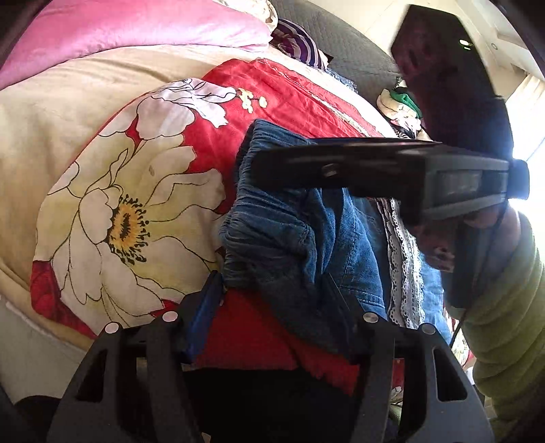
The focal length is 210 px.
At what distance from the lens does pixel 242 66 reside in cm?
25.4

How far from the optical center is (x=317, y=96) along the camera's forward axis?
0.463 metres

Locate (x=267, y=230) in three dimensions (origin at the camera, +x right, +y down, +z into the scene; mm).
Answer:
(-1, 2, 90)

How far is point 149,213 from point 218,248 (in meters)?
0.044

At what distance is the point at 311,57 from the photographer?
112.6 centimetres

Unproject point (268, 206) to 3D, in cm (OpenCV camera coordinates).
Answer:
(-0.1, -0.9, 9.6)

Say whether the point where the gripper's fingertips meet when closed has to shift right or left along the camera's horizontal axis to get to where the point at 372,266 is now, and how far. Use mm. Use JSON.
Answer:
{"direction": "right", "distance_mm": 69}

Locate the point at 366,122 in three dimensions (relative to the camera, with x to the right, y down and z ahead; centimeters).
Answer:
(34.0, -36.3, 62.6)

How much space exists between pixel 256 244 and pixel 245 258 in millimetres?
10

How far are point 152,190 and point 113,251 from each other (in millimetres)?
42

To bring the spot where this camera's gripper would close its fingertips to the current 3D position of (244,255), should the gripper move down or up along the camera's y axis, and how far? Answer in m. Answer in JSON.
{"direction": "up", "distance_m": 0.021}

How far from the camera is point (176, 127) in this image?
131mm

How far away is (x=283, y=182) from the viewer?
0.092 m

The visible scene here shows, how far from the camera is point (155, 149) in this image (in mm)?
116

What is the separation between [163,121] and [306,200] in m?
0.120

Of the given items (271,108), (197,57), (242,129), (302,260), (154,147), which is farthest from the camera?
(197,57)

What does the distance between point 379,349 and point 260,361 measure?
2.97 inches

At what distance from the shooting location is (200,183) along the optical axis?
12.0cm

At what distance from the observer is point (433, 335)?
0.171ft

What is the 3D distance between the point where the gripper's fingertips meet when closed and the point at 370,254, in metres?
0.071

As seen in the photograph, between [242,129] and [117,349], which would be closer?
[117,349]

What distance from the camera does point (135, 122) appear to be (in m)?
0.126

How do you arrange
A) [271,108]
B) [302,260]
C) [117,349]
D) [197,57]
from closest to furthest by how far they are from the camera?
1. [117,349]
2. [302,260]
3. [271,108]
4. [197,57]

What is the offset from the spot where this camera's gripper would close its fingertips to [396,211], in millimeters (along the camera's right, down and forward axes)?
(141, -50, 73)

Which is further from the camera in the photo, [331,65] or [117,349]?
[331,65]

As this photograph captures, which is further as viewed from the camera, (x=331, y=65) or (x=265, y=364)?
(x=331, y=65)

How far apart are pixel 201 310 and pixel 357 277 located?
3.48 inches
